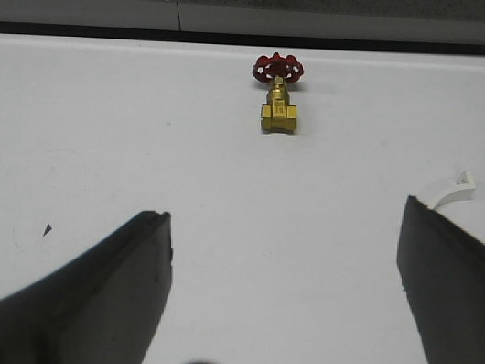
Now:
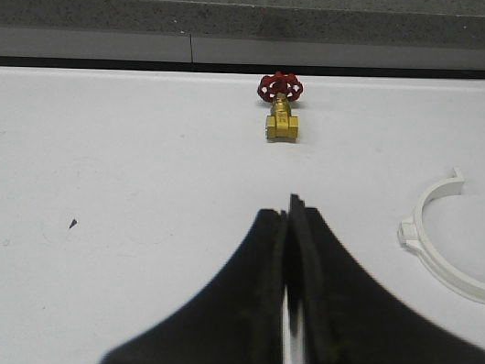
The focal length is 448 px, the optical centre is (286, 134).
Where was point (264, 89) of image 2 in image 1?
[260, 69]
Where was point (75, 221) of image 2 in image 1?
[50, 227]
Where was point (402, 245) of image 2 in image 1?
hidden
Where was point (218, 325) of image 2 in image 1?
on the gripper
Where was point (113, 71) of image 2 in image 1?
[90, 39]
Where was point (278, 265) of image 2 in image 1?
on the gripper
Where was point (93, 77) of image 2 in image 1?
[69, 47]
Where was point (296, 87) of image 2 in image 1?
[295, 69]
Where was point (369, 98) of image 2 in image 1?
[376, 79]
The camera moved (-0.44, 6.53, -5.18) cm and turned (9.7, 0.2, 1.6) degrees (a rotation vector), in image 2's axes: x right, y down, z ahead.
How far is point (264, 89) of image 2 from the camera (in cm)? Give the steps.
Same point in image 1: (260, 69)
Lens distortion: small
Corrected for the turn = (260, 69) rotated by (-9.7, -0.2, -1.6) degrees = (258, 146)
Disparity in y = 146 - 89 = 57 px
Pixels from centre = 146 - 134 = 12 px
Depth = (focal length * move down - pixels from centre * move ahead) / disparity = (448 * 6.53 - 12 * (-5.18)) / 57 = (2925.44 - (-62.16)) / 57 = 2987.6 / 57 = 52.4 cm
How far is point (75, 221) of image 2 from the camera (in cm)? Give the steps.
Same point in image 1: (50, 227)
Lens distortion: small
Corrected for the turn = (50, 227) rotated by (-9.7, -0.2, -1.6) degrees = (39, 317)
Disparity in y = 317 - 221 = 96 px
Pixels from centre = 317 - 134 = 183 px
Depth = (focal length * move down - pixels from centre * move ahead) / disparity = (448 * 6.53 - 183 * (-5.18)) / 96 = (2925.44 - (-947.94)) / 96 = 3873.38 / 96 = 40.3 cm
